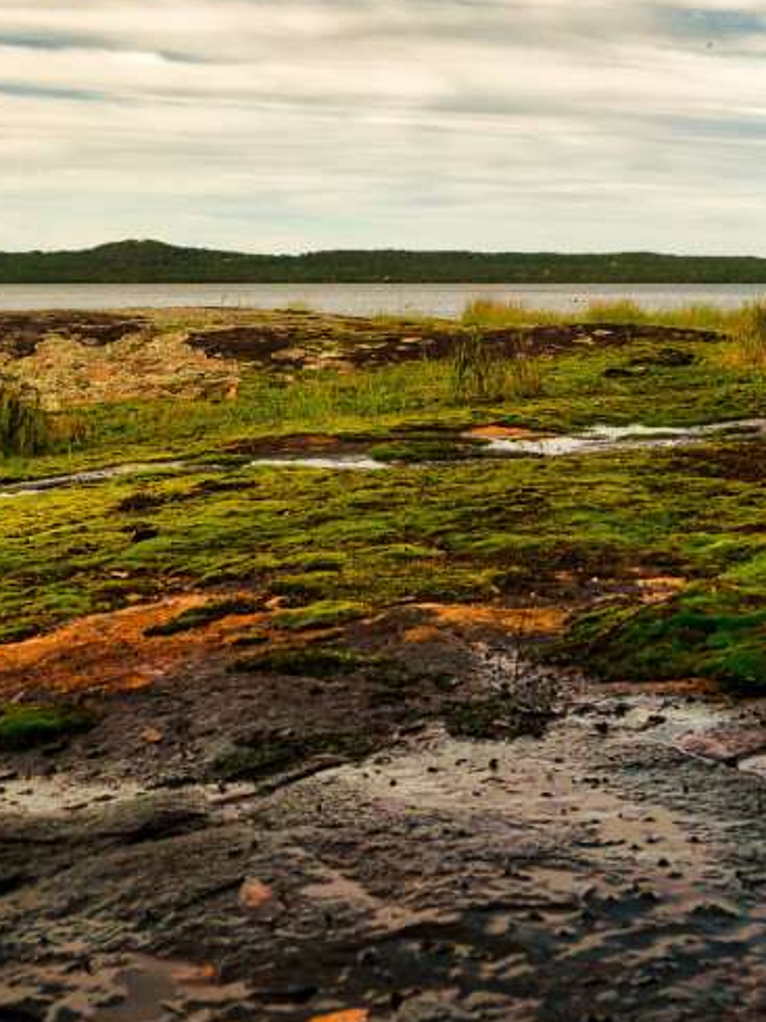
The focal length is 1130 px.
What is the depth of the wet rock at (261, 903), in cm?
209.2
